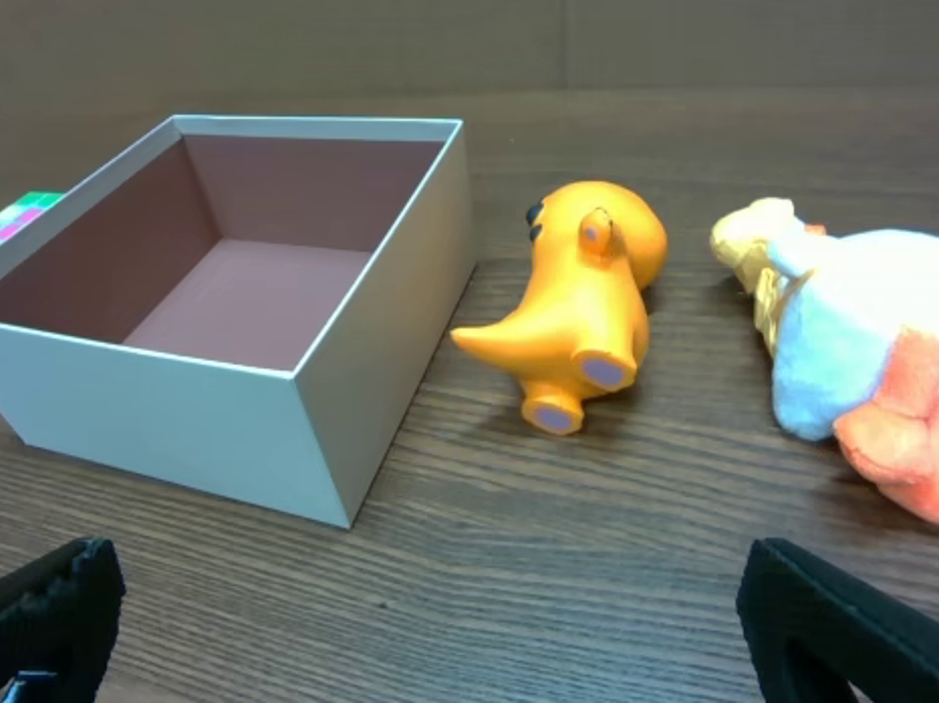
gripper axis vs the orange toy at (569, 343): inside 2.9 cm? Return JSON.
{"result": false}
